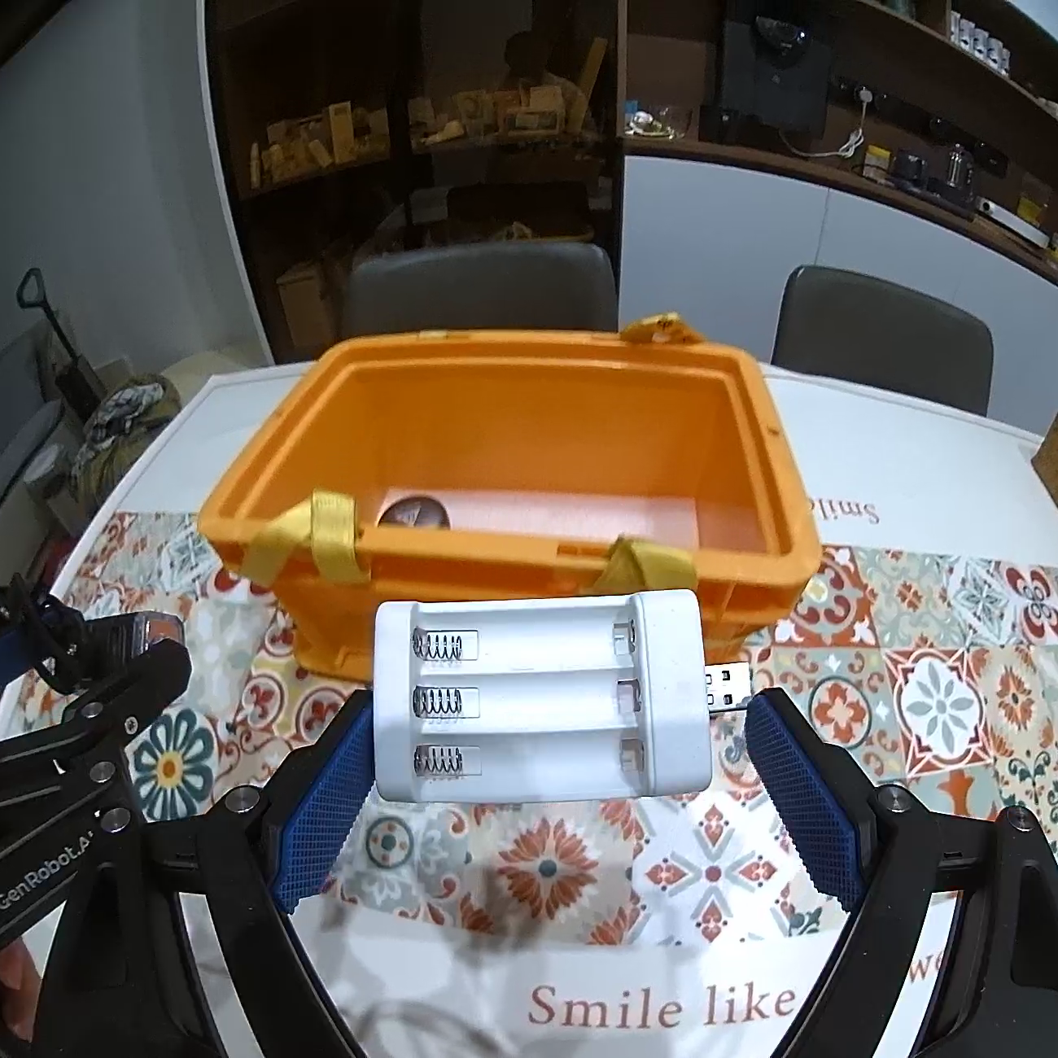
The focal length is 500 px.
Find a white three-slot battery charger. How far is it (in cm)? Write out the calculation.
Pixel: (544, 701)
Edge pixels: (536, 600), (546, 802)
Size in pixels = sqrt((546 - 536)**2 + (802 - 600)**2) = 202 px
True size ~ 4.6 cm
Depth = focal length * true size / size in pixels = 500 * 4.6 / 202 = 11.4 cm
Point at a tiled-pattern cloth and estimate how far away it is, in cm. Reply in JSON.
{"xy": [935, 701], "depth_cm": 28.5}
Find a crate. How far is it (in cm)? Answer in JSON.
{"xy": [756, 574], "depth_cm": 18.0}
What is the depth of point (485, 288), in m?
0.585
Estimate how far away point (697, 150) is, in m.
0.631
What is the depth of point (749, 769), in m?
0.268
